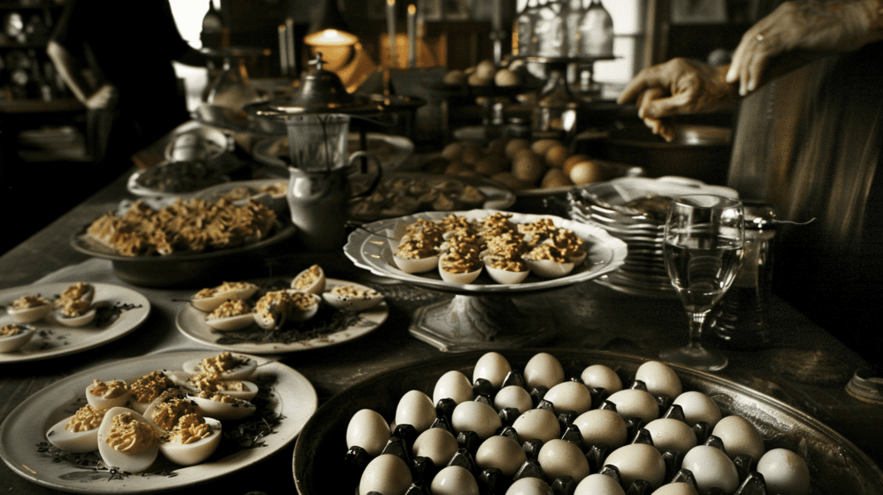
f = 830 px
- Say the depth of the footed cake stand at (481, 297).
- approx. 93.5 cm
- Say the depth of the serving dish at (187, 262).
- approx. 105.9 cm
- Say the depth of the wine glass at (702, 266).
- approx. 83.6 cm
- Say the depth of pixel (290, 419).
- approx. 75.0 cm
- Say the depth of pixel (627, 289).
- approx. 106.6 cm
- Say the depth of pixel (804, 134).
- approx. 132.6 cm
